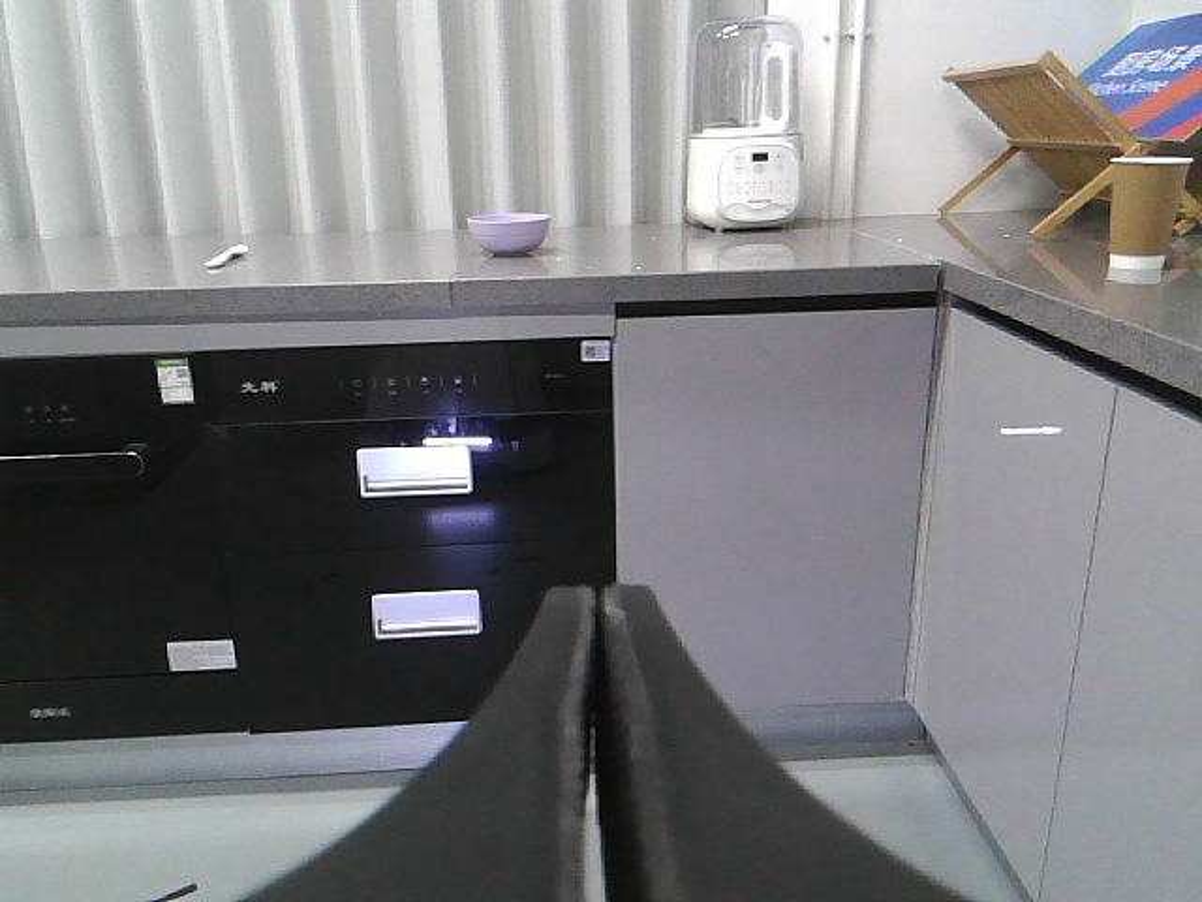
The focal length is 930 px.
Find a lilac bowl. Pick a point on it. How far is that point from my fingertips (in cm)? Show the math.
Where the fingertips would meet: pixel (599, 653), depth: about 12.0 cm
Lilac bowl: pixel (509, 230), depth: about 144.2 cm
Forward = object depth - fingertip depth = 144.2 - 12.0 = 132.2 cm
Right of the fingertips: about -13.7 cm
Down from the fingertips: about -32.6 cm
Total distance = sqrt(forward^2 + right^2 + down^2) = sqrt(132.2^2 + (-13.7)^2 + (-32.6)^2) = 136.8 cm
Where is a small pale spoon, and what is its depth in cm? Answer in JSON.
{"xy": [228, 256], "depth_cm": 150.8}
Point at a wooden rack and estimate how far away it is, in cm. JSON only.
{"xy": [1033, 104], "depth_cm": 156.9}
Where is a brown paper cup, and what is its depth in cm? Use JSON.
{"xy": [1146, 215], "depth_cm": 116.6}
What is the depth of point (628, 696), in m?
0.090
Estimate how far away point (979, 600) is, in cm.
126.6
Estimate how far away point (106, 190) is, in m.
1.860
